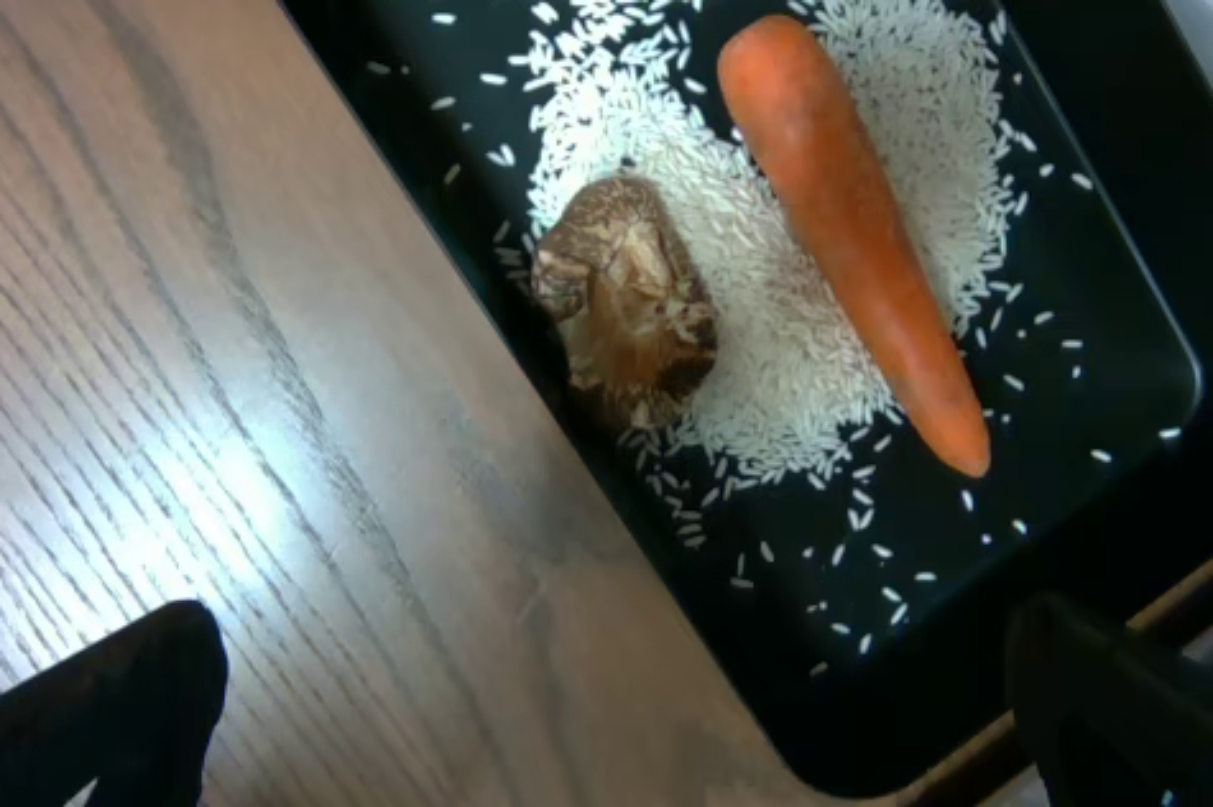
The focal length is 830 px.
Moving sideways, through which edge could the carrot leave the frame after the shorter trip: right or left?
right
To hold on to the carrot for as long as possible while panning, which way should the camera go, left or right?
right
